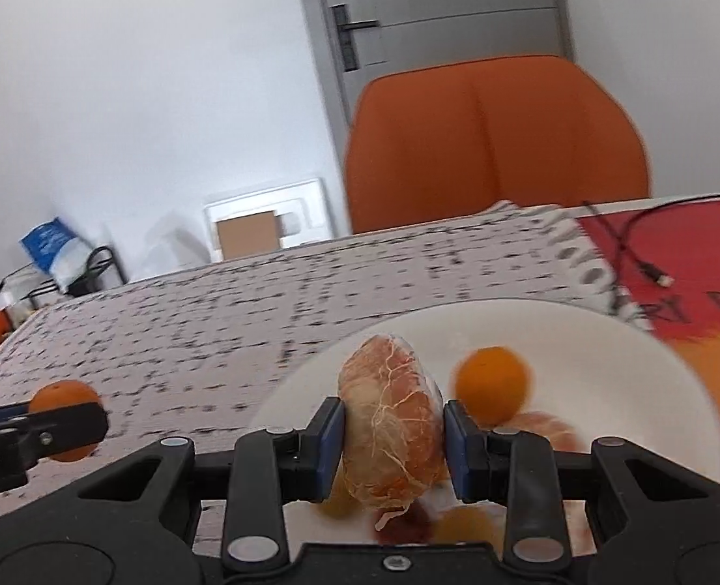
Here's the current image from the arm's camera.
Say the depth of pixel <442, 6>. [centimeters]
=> 139 centimeters
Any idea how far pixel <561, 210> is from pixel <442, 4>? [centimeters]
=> 128 centimeters
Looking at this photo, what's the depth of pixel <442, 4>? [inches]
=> 55 inches
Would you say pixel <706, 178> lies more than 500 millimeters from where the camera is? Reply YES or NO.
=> YES
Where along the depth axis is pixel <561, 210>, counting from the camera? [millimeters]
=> 450 millimeters
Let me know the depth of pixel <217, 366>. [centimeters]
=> 34 centimeters
